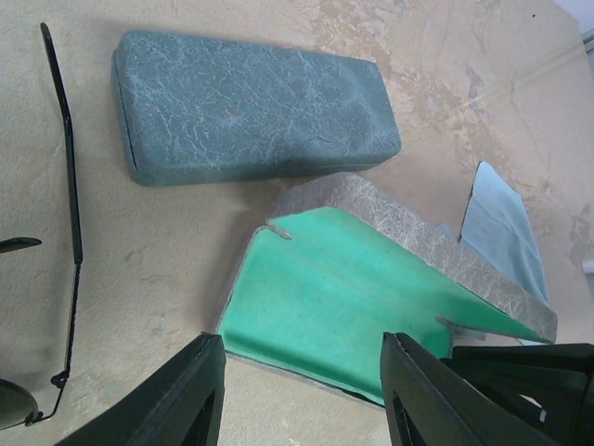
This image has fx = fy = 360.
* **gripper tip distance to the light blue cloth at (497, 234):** 11.8 inches
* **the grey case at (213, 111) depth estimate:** 6.5 inches
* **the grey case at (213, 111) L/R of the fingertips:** left
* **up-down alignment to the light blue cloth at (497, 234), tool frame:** 3.1 inches down
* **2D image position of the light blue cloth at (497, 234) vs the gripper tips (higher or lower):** higher
